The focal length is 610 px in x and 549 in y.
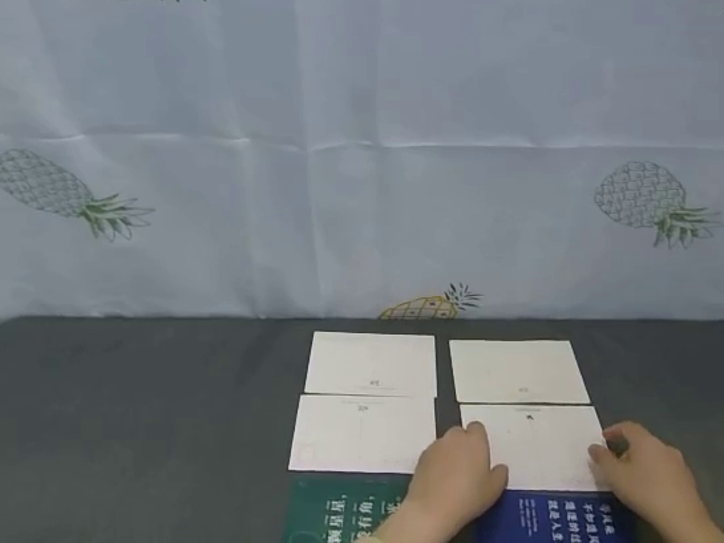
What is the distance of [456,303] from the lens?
744 millimetres

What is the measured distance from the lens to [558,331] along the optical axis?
744 millimetres

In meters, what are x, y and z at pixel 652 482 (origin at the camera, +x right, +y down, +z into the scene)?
(0.235, 0.187, 0.506)

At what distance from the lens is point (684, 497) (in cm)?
49.5

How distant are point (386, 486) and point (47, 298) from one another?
470 millimetres

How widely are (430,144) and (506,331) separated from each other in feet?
0.951

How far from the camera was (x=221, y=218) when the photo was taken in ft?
2.164

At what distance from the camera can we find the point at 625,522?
0.572 meters

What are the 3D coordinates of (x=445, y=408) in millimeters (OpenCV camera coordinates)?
(90, 160, 666)

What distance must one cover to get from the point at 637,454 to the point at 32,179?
638 millimetres

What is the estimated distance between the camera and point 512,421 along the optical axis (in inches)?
25.25

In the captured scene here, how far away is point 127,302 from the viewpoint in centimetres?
76.4

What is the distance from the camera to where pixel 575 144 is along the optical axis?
0.587 m

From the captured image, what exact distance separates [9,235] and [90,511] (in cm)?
32.9

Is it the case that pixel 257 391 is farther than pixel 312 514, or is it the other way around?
pixel 257 391

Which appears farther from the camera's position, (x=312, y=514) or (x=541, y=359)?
(x=541, y=359)

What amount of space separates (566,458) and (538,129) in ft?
1.162

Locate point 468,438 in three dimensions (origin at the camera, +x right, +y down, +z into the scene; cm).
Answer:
(9.4, 16.2, 55.7)

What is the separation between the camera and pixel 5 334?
0.749 meters

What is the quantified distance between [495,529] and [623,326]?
0.342 meters
